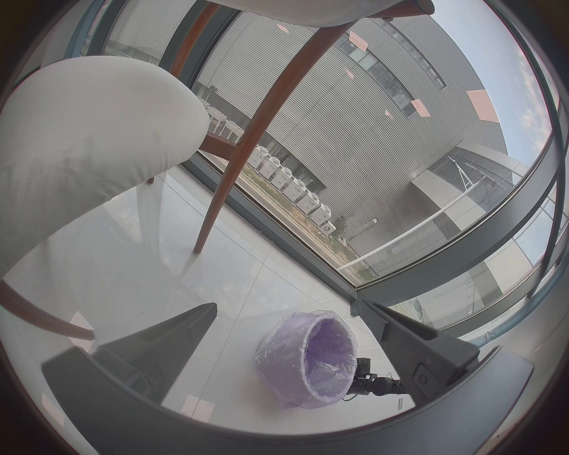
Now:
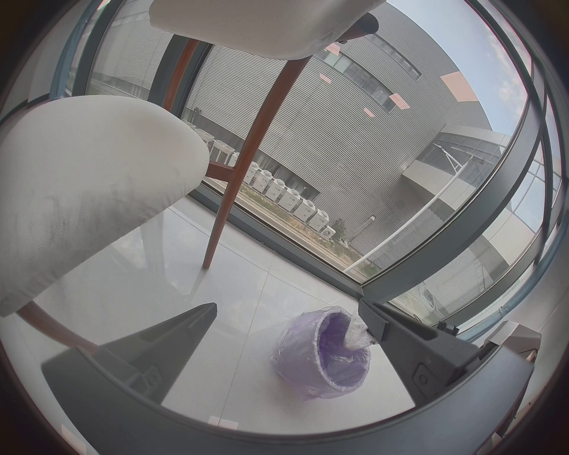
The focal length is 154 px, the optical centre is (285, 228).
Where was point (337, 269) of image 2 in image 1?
[332, 268]
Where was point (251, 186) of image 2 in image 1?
[258, 171]
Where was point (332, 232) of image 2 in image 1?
[333, 228]
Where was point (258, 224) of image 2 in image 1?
[259, 212]
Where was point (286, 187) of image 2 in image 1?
[293, 177]
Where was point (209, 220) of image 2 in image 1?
[207, 200]
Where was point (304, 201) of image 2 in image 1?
[309, 193]
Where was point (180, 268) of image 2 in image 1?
[172, 247]
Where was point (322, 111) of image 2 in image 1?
[341, 103]
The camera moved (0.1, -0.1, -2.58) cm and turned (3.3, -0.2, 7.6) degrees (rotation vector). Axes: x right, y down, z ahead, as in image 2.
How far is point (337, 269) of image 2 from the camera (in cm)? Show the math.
In image 1: (332, 268)
Lens distortion: small
Corrected for the turn = (332, 268) rotated by (-3.3, 0.2, -7.6) degrees = (339, 271)
Shift in x = 339 - 337 = 2 px, too small to triangulate
Depth by eye ≈ 86.0 cm
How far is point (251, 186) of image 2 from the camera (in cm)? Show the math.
In image 1: (258, 171)
Lens distortion: small
Corrected for the turn = (258, 171) rotated by (-3.3, 0.2, -7.6) degrees = (252, 185)
Shift in x = 252 - 251 = 1 px, too small to triangulate
Depth by eye ≈ 67.6 cm
